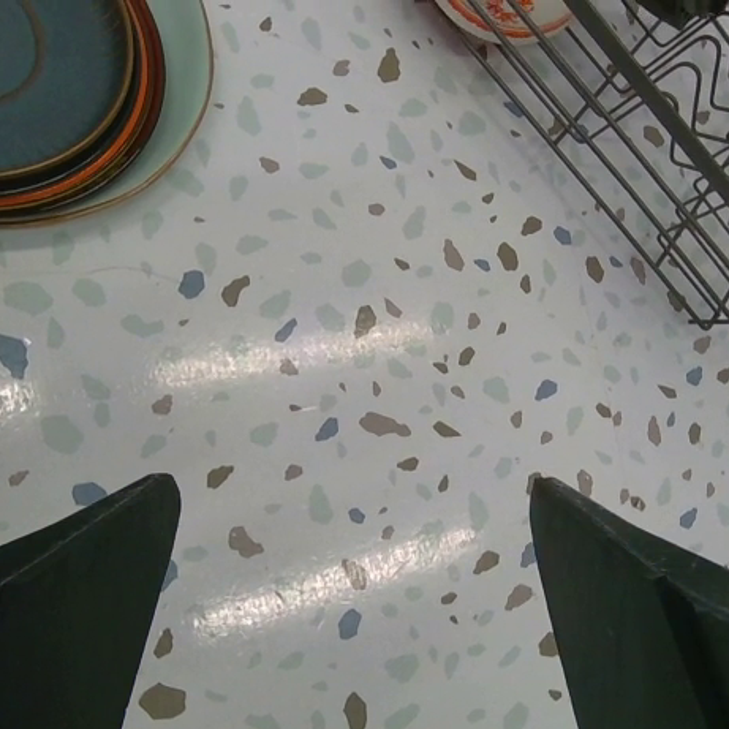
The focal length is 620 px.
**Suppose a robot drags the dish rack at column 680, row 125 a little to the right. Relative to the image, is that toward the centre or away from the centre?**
away from the centre

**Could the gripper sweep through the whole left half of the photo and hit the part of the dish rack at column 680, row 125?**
no

